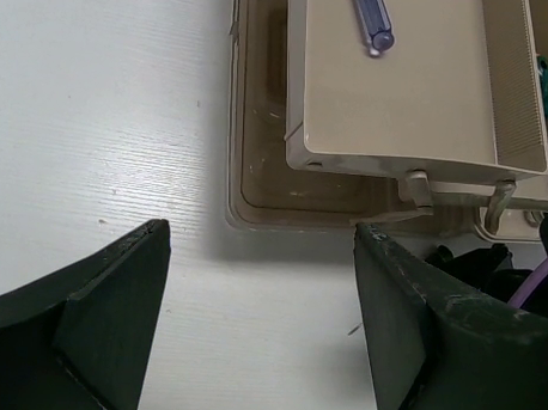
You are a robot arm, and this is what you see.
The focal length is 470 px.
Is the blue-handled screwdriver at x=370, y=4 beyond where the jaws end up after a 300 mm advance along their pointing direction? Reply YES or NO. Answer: NO
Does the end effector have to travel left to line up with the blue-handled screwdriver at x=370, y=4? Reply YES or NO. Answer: NO
